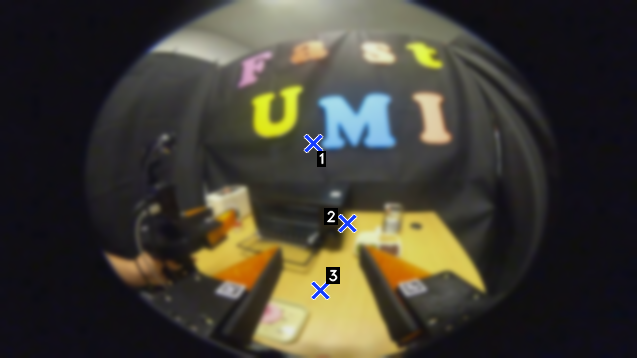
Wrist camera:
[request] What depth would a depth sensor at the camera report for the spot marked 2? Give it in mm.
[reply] 590 mm
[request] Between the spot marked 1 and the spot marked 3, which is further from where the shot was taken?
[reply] the spot marked 1
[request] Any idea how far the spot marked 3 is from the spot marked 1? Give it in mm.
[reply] 704 mm
